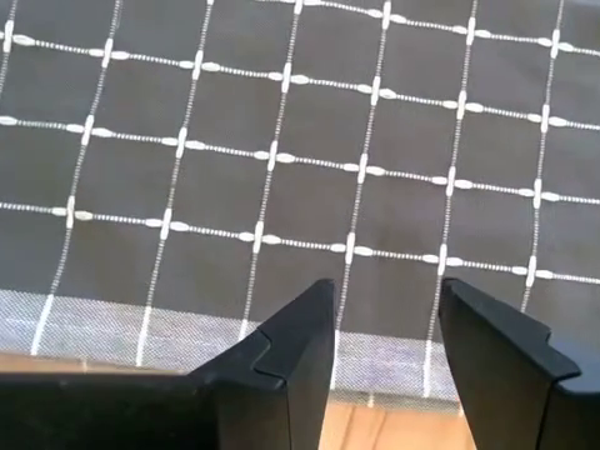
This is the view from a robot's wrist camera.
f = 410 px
The hem at <124, 328> is at a depth of 15 centimetres.
The camera sees pixel <183, 123> at a depth of 16 centimetres.
Pixel <171, 318> lies at a distance from pixel <521, 159> of about 15 centimetres.
Relative to the camera, pixel <171, 318> sits at a depth of 15 centimetres.
In camera coordinates, pixel <493, 115> has a depth of 15 centimetres.
From where the picture was taken, pixel <259, 350> is about 7 centimetres away.
Measured from the camera, pixel <529, 55> is 16 centimetres away.
